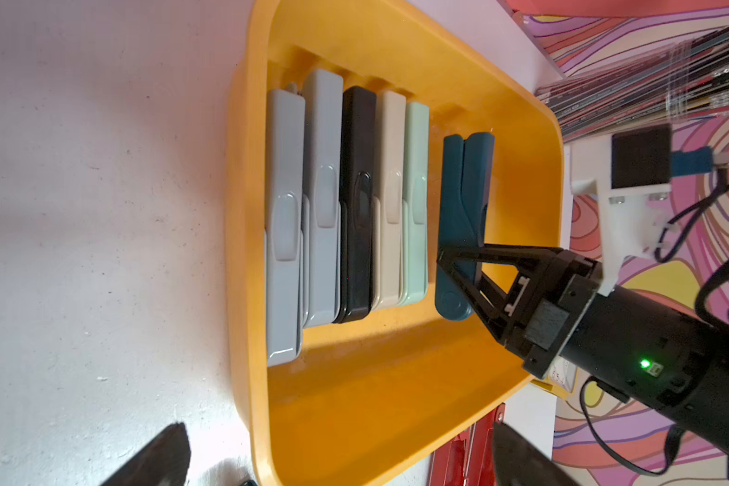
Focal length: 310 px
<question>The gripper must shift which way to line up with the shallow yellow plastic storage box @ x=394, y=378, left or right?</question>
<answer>right</answer>
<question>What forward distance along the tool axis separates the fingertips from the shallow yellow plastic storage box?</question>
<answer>approx. 5.3 inches</answer>
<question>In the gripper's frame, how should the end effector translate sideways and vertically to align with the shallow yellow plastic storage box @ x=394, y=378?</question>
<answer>2.0 inches to the right; 4.5 inches down</answer>
